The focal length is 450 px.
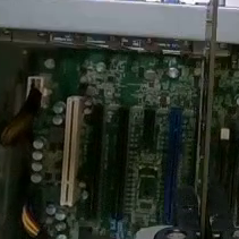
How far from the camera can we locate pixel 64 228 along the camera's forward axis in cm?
38.0

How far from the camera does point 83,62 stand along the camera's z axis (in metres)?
0.364

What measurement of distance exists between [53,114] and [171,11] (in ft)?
0.625

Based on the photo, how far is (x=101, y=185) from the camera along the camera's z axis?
0.371 m

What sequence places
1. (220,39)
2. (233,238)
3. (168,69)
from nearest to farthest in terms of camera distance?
(233,238)
(220,39)
(168,69)

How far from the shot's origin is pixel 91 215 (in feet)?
1.237

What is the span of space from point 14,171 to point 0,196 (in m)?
0.025

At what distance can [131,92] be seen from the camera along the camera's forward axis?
0.362 meters

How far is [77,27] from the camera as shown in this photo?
0.686 ft

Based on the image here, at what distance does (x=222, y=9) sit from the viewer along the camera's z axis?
0.200m

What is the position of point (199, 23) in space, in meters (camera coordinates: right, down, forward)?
(0.038, -0.045, 0.202)

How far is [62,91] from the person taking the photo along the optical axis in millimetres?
368

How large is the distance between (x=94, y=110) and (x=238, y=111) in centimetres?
11.5

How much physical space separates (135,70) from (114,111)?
37mm

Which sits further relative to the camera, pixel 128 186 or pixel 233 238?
pixel 128 186

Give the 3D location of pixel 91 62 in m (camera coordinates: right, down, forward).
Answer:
(-0.022, -0.046, 0.363)
